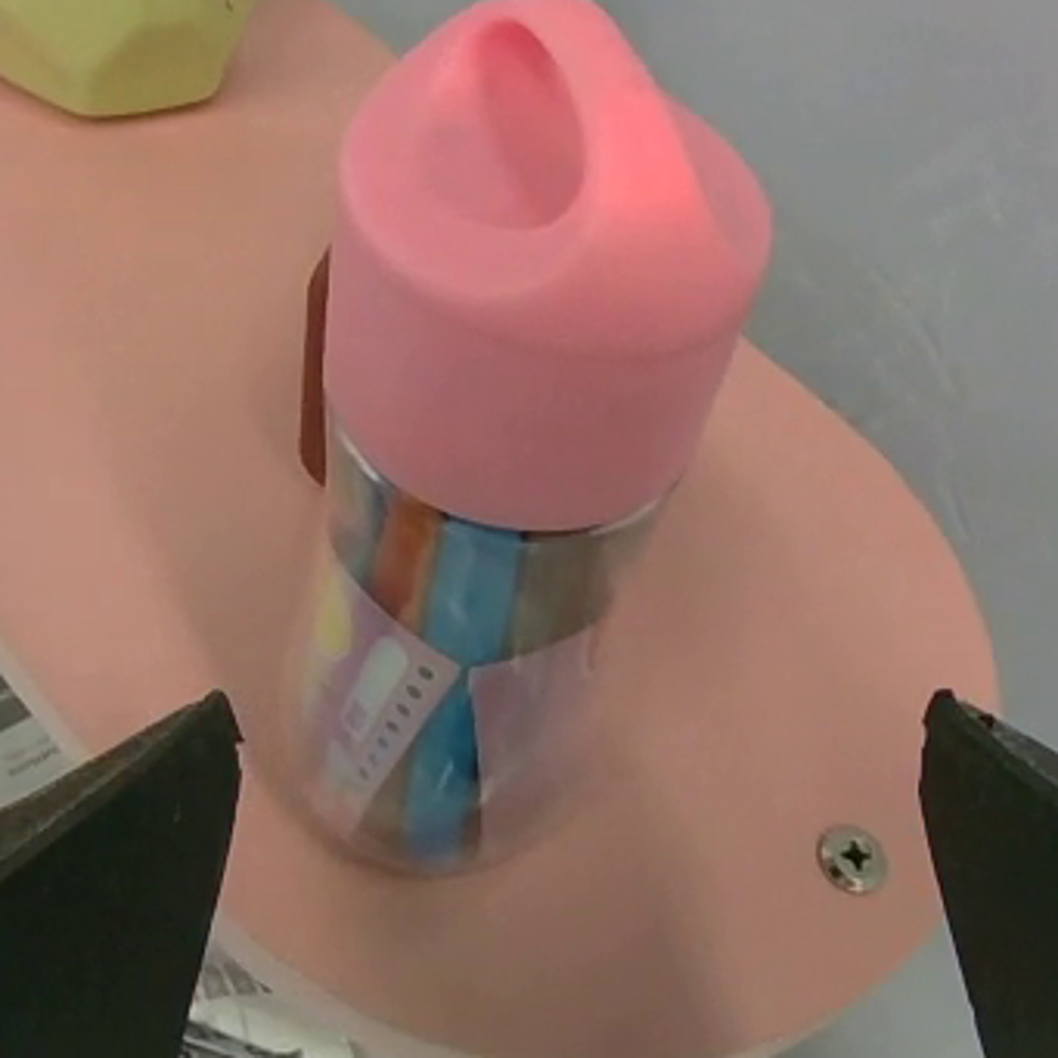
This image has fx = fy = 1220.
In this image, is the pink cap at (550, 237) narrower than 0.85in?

No.

